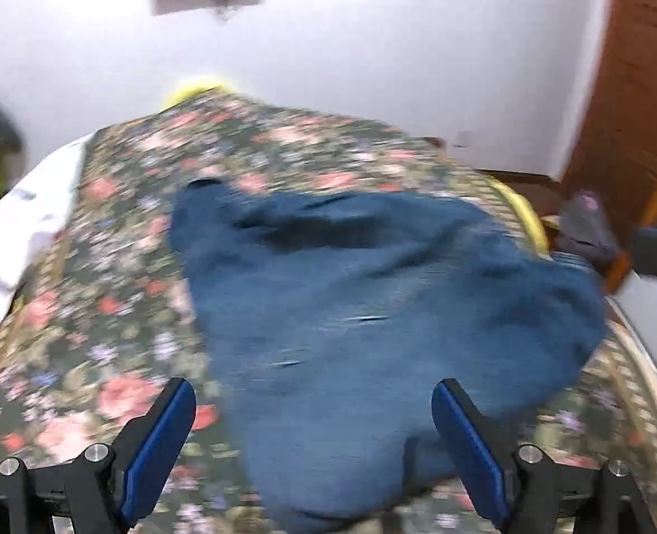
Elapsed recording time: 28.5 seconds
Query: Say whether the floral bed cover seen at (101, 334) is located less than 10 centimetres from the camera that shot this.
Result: no
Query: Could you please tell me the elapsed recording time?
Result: 28.5 seconds
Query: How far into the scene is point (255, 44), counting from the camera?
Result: 113.1 centimetres
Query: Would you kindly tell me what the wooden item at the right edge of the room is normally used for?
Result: Closing off a doorway
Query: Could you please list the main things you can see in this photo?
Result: Blue fabric, floral cover, gripper, wall, door
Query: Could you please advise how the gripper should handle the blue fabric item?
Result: Pinch a loose edge gently and lift it slowly so the fabric doesn't snag or tear.
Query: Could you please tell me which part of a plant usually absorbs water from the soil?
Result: The roots
